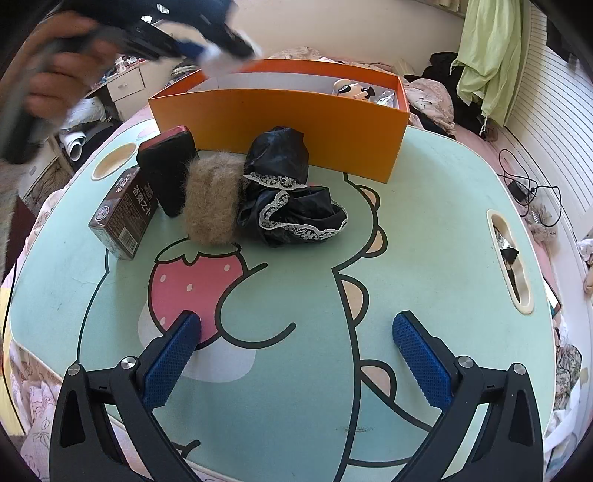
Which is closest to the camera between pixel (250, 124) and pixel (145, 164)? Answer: Should be pixel (145, 164).
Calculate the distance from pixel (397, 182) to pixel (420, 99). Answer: Around 67.7 centimeters.
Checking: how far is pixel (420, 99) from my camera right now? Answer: Its depth is about 56.2 centimeters.
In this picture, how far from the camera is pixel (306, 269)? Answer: Roughly 13.1 centimeters from the viewpoint.
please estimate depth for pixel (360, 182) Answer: Its depth is about 17.3 centimeters.
